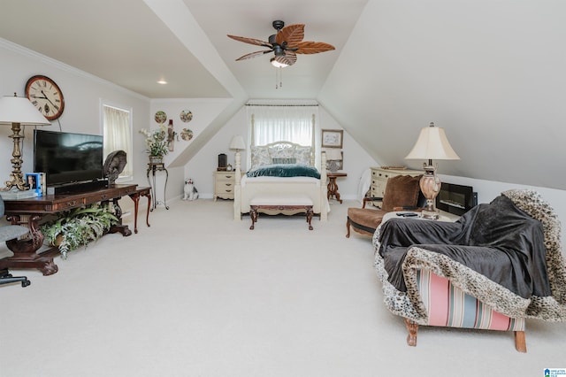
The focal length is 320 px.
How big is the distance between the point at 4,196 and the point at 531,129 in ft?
14.4

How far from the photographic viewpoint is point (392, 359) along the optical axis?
1.67 meters

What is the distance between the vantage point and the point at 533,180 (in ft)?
9.43

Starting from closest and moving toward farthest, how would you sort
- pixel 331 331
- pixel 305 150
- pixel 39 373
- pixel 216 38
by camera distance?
pixel 39 373
pixel 331 331
pixel 216 38
pixel 305 150

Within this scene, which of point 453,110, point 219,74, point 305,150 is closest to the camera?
point 453,110

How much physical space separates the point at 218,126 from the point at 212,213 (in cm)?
251

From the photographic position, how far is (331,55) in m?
4.36

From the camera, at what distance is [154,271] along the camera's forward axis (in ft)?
9.52

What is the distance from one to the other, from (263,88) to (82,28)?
3883 mm

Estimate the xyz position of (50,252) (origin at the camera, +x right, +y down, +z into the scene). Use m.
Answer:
(-2.34, 0.65, 3.19)

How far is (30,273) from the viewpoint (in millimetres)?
2816

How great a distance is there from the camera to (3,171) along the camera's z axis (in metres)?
3.25

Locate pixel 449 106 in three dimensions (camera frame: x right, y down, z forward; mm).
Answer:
(1602, -786, 3031)

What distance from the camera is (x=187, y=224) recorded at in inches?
191

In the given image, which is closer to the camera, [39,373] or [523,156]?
[39,373]

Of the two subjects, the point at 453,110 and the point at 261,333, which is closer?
the point at 261,333

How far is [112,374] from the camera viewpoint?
5.02ft

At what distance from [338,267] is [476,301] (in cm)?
140

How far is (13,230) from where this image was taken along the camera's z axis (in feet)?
8.31

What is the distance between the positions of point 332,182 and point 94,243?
4.84 m

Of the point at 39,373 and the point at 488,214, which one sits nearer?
the point at 39,373

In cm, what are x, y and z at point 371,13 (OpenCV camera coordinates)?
(83, -164, 296)

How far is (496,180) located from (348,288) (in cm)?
213
